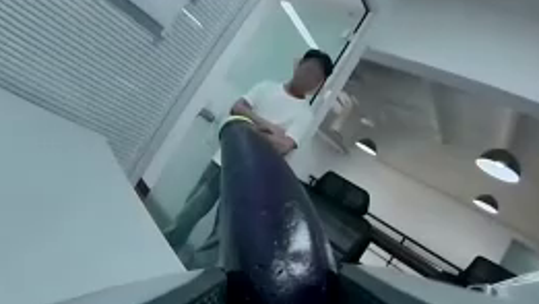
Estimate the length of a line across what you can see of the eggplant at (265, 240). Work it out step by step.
Real size ≈ 3.8 cm
Endpoints: (219, 246), (323, 233)
Size in the image = √((323 − 219)² + (246 − 233)²) = 105 px
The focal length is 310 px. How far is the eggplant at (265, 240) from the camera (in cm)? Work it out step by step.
Depth = focal length × real size ÷ size in the image = 310 × 3.8 ÷ 105 = 11.2 cm
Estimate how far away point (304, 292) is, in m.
0.095
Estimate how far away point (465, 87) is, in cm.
204.6
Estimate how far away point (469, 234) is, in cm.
582.6
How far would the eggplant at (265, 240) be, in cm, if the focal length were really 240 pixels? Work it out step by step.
Depth = focal length × real size ÷ size in the image = 240 × 3.8 ÷ 105 = 8.7 cm
